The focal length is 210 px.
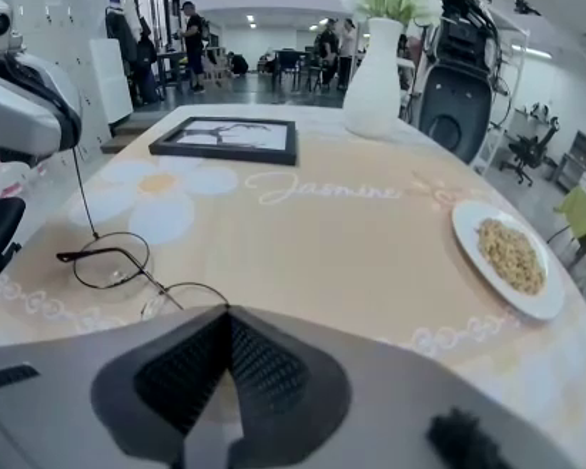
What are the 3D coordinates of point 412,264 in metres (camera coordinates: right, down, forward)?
(0.095, 0.025, 0.170)

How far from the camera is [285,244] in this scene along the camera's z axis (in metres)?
0.17

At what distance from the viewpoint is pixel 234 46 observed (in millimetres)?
3244

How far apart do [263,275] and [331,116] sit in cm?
44.9

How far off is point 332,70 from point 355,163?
4.33 meters

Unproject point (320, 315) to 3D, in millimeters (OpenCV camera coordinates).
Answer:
(17, 48, 130)

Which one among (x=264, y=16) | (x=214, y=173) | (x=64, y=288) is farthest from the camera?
(x=264, y=16)

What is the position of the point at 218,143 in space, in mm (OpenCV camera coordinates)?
(-98, -126, 264)

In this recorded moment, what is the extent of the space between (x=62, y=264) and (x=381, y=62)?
0.49 metres

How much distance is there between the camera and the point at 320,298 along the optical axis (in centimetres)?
13.9

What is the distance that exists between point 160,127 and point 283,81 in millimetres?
4015

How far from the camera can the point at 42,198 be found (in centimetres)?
93.3

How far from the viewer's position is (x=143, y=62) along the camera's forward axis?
5.789ft

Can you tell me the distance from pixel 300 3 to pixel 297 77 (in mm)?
1634

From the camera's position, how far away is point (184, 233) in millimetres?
155

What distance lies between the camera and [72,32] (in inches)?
28.31

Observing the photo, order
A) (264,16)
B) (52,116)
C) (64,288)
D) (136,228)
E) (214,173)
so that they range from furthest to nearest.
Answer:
(264,16)
(214,173)
(136,228)
(64,288)
(52,116)

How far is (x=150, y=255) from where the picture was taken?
134mm

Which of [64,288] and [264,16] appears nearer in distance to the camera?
[64,288]

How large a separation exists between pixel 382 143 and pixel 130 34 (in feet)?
10.38

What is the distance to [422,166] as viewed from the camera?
0.31 m

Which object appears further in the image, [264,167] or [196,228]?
[264,167]

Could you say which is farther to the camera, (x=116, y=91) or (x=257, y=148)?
(x=116, y=91)
